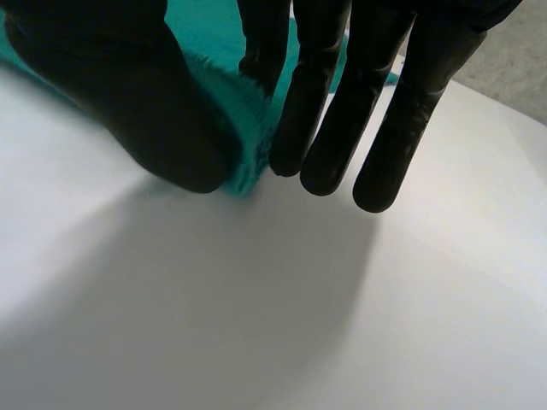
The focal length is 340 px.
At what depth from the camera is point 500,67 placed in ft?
1.85

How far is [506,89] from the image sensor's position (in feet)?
1.89

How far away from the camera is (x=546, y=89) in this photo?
0.56 m

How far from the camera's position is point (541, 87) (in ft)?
1.84

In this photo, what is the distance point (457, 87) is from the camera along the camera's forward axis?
1.870 feet

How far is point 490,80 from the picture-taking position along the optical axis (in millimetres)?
579
